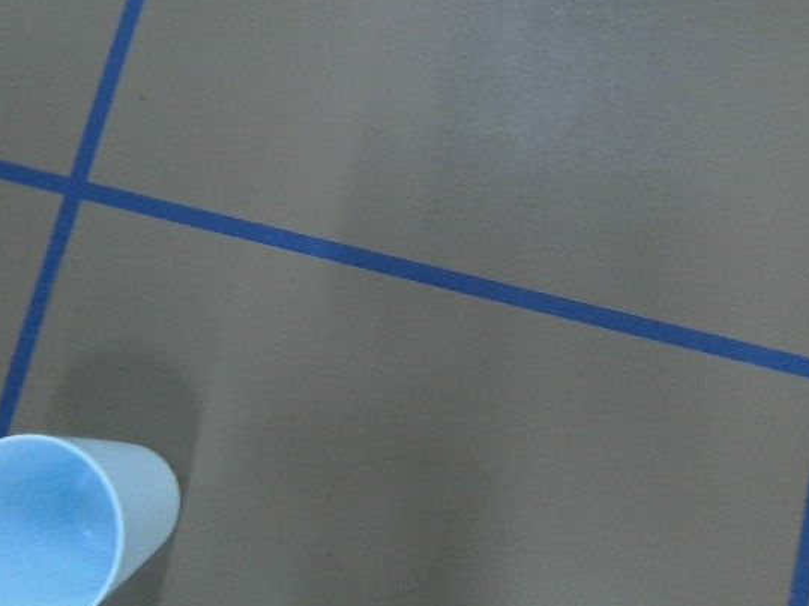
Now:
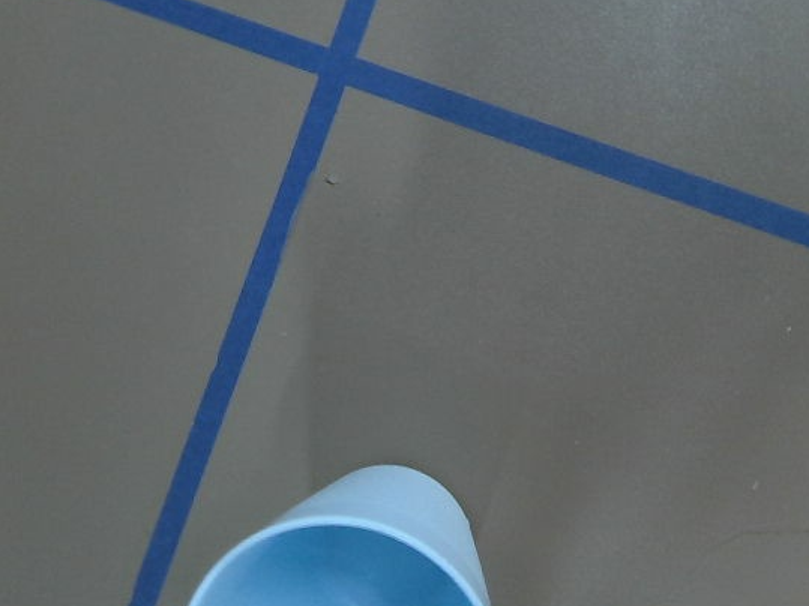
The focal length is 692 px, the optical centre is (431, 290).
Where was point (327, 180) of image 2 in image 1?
[73, 260]
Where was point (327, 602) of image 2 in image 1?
[80, 545]
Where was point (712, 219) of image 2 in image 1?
[317, 258]
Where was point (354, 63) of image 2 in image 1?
[87, 185]
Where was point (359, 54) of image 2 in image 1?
[89, 179]
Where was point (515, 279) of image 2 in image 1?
[198, 310]
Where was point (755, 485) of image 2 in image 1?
[364, 427]
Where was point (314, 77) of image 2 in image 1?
[60, 196]
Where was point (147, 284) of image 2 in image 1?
out of view
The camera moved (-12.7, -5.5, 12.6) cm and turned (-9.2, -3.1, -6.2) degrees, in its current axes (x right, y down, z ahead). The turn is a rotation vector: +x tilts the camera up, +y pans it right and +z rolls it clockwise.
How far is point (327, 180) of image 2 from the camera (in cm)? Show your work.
Same point in image 1: (73, 260)
Lens distortion: small
With the camera's turn undone = (73, 260) rotated by (9.2, 3.1, 6.2) degrees = (122, 113)
Disparity in x = 122 − 327 = -205 px
Pixels from centre = 122 − 431 = -309 px
Depth = (focal length × move right − pixels from centre × move ahead) / disparity = (692 × (-12.7) − (-309) × 12.6) / (-205) = (-8788.4 − (-3893.4)) / (-205) = -4895 / (-205) = 23.9 cm
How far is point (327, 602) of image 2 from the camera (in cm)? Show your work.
Same point in image 1: (80, 545)
Lens distortion: small
With the camera's turn undone = (80, 545) rotated by (9.2, 3.1, 6.2) degrees = (121, 386)
Disparity in y = 386 − 602 = -216 px
Pixels from centre = 386 − 290 = 96 px
Depth = (focal length × move down − pixels from centre × move ahead) / disparity = (692 × (-5.5) − 96 × 12.6) / (-216) = (-3806 − 1209.6) / (-216) = -5015.6 / (-216) = 23.2 cm
